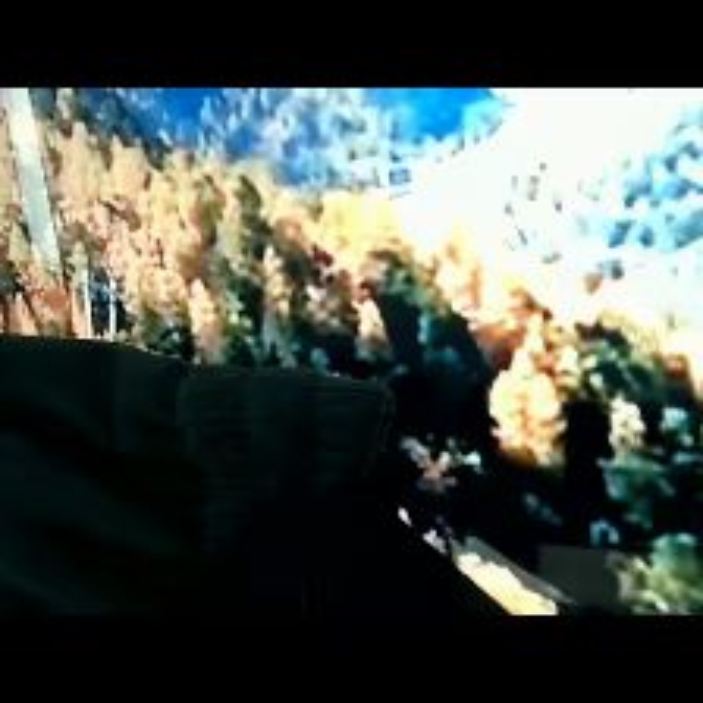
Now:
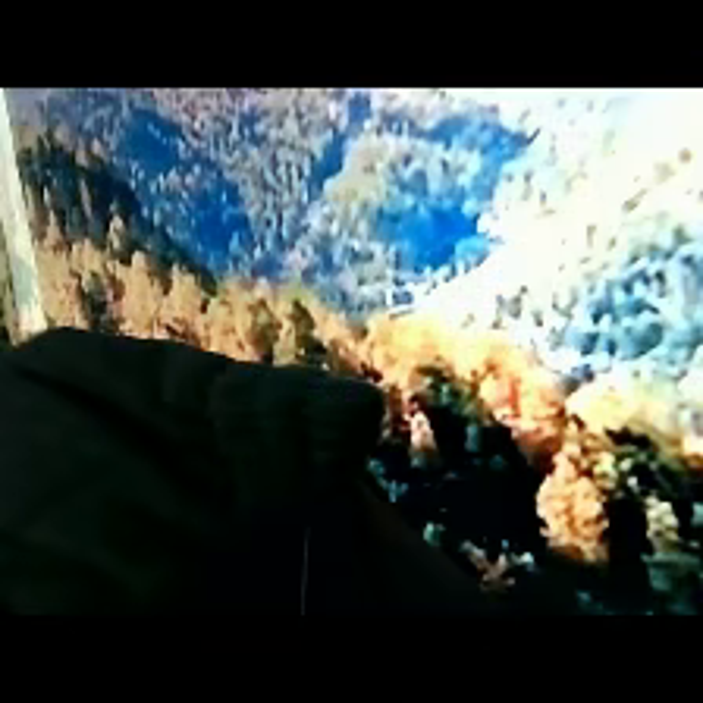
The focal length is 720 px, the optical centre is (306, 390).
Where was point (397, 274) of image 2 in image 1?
[393, 148]
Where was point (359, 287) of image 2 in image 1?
[349, 162]
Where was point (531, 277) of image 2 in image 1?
[560, 152]
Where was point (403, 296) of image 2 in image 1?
[400, 174]
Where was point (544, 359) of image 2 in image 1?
[567, 254]
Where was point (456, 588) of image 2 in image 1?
on the gripper
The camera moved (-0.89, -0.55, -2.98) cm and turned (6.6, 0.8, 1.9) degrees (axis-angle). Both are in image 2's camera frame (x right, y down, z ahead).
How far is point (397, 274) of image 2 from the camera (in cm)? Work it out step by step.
Same point in image 1: (393, 148)
Lens distortion: small
With the camera's turn undone = (393, 148) rotated by (-6.6, -0.8, -1.9) degrees = (374, 235)
Shift in y = 235 - 274 = -39 px
Pixels from centre = 235 - 390 = -155 px
Depth = (focal length * move down - pixels from centre * move ahead) / shift = (720 * (-0.55) - (-155) * (-2.98)) / (-39) = (-396 - 461.9) / (-39) = -857.9 / (-39) = 22.0 cm
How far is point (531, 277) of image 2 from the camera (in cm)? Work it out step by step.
Same point in image 1: (560, 152)
Lens distortion: small
With the camera's turn undone = (560, 152) rotated by (-6.6, -0.8, -1.9) degrees = (535, 234)
Shift in y = 234 - 277 = -43 px
Pixels from centre = 234 - 390 = -156 px
Depth = (focal length * move down - pixels from centre * move ahead) / shift = (720 * (-0.55) - (-156) * (-2.98)) / (-43) = (-396 - 464.88) / (-43) = -860.88 / (-43) = 20.0 cm
